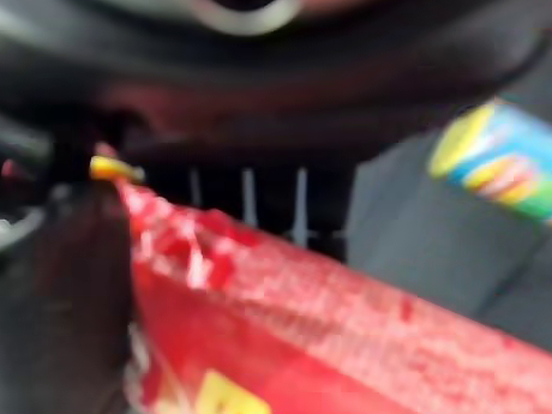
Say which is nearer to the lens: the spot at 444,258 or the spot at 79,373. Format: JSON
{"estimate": "spot at 79,373"}
